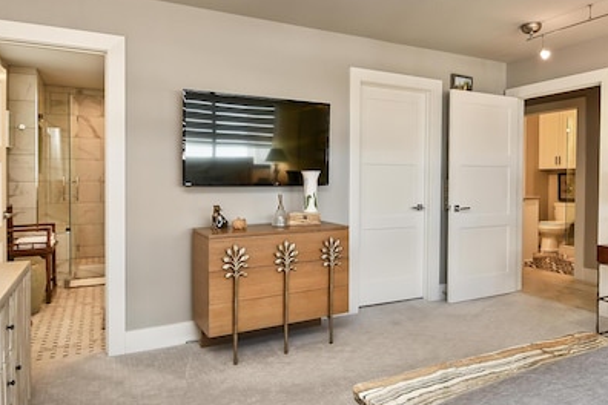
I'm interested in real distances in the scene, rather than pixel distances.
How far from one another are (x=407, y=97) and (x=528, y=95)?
1.31 metres

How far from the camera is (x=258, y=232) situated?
130 inches

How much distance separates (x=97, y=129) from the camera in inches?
256

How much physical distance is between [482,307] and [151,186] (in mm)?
3057

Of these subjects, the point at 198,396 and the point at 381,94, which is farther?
the point at 381,94

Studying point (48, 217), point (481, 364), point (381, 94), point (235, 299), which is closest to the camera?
point (481, 364)

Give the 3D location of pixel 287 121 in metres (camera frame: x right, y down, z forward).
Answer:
(-0.11, -0.63, 3.79)

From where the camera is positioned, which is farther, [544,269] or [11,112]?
[544,269]

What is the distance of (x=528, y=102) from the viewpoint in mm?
5776

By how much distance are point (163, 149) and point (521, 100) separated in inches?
141

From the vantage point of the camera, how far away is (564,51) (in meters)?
4.31

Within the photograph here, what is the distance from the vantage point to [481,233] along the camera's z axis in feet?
15.3

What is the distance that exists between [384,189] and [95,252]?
4.12m

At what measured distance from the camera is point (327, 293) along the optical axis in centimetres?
346

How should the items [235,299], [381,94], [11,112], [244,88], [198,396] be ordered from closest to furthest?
[198,396] < [235,299] < [244,88] < [381,94] < [11,112]

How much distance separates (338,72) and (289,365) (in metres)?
2.43

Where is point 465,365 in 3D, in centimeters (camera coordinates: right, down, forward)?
(62, 62, 175)

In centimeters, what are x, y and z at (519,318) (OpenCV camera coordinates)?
(187, 100, 396)

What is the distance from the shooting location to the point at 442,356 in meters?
3.11

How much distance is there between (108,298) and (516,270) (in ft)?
12.8

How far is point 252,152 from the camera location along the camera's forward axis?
3.66m

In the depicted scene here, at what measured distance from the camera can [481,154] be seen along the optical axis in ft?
15.2
